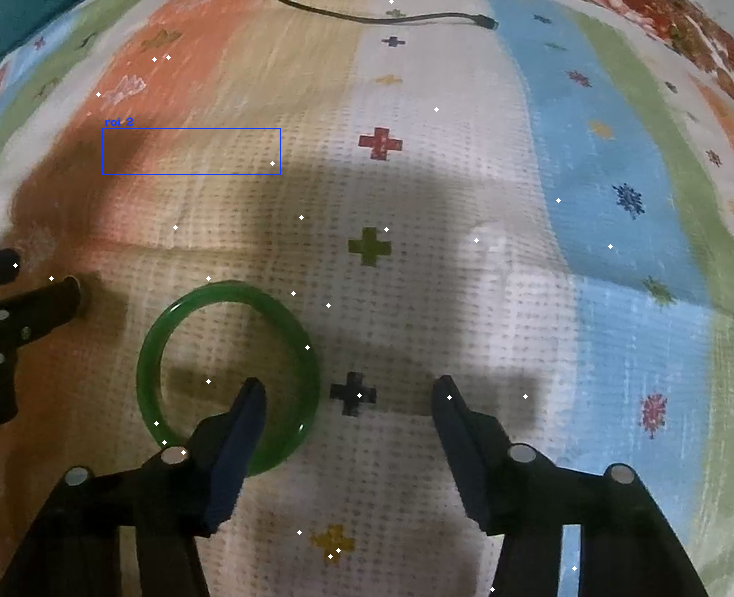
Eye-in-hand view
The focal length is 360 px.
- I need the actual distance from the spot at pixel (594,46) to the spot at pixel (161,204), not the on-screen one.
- Around 39.6 centimetres.
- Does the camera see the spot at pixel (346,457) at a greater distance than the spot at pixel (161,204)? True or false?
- False
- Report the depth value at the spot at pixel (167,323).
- Around 12.6 centimetres.
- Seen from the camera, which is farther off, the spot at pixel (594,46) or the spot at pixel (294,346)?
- The farther one is the spot at pixel (594,46).
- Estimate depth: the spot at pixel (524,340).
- That's 12.6 centimetres.
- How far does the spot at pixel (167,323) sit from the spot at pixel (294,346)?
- Approximately 5.4 centimetres.
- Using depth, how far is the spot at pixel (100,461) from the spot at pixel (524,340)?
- Estimated: 17.8 centimetres.
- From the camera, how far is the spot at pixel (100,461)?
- About 10.5 centimetres from the camera.
